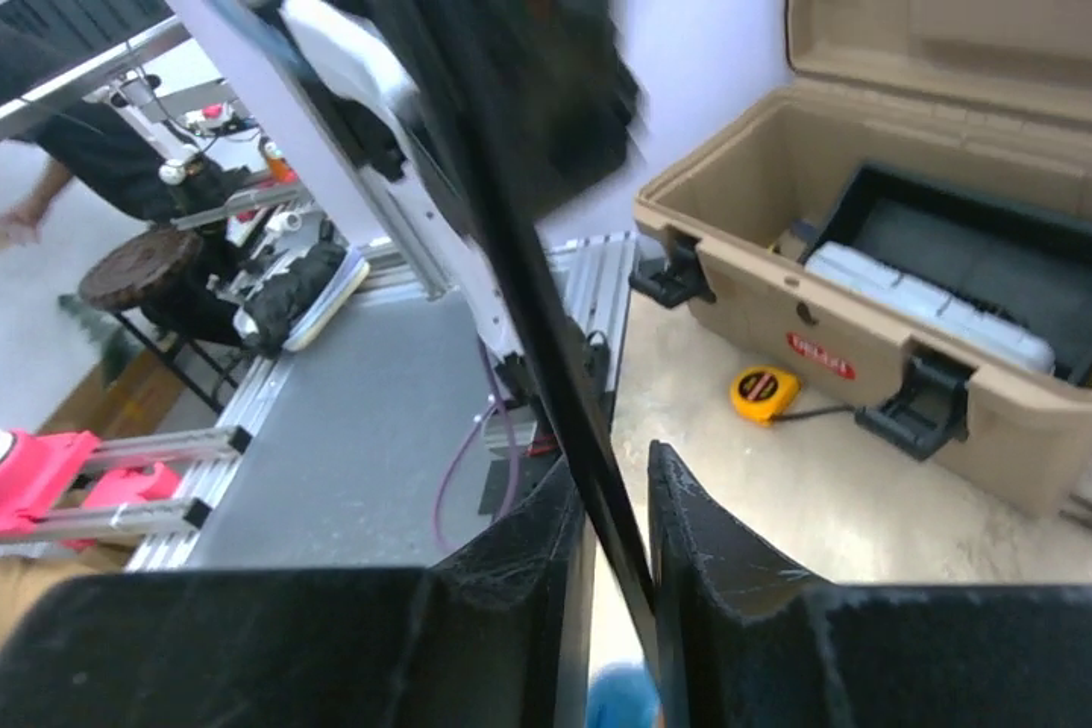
will need to grip the yellow tape measure, how wide is it Answer: about 60 millimeters
From the camera, how far is the black tray? Answer: about 553 millimeters
Tell me the distance from the viewpoint to the toolbox at 1062,112. Answer: about 520 millimeters
In this picture, how far from the camera is the yellow tape measure? Answer: about 649 millimeters
Please compute the straight-line distance between the black tray at 1062,273 and the toolbox at 1062,112. Answer: about 130 millimeters
